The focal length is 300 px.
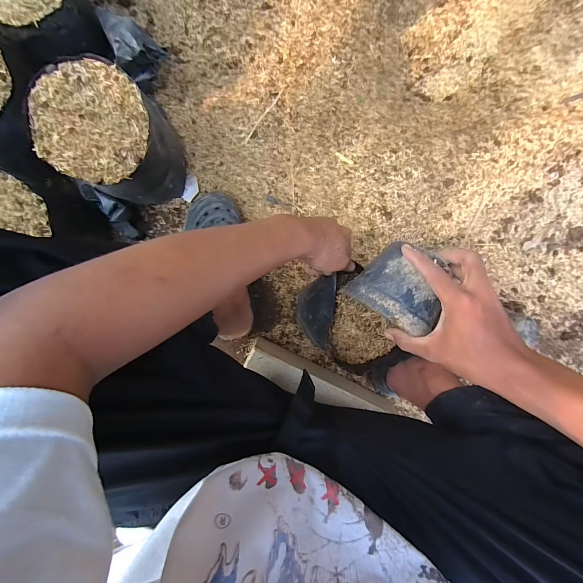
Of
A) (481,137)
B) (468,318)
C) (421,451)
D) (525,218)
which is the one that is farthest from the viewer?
(525,218)

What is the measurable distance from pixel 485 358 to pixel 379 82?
0.52 m

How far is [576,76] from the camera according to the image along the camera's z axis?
546mm

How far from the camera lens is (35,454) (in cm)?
12.7

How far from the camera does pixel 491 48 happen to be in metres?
0.58

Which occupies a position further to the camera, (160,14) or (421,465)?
(160,14)

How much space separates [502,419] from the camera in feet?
1.31

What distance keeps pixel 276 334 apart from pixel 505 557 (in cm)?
43.1

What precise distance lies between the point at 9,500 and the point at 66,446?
0.03 meters

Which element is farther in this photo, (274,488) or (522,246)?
(522,246)

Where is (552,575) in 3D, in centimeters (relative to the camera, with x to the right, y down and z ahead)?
(21.8, 23.7, 24.8)

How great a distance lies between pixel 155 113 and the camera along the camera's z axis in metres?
0.45

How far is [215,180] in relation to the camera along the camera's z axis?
571 mm

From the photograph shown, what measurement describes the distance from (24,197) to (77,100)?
0.15 meters

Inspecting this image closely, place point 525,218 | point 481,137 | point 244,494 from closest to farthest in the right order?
point 244,494
point 481,137
point 525,218

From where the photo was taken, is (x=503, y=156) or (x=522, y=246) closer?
(x=503, y=156)

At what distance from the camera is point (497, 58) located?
568 mm

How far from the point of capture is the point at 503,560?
0.27m

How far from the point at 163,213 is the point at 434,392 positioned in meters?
0.59

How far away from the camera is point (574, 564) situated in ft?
0.79

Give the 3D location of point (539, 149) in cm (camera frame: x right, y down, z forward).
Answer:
(39.8, -22.7, 47.6)

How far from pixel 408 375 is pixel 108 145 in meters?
0.60

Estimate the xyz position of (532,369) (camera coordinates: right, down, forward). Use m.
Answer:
(0.218, 0.071, 0.269)
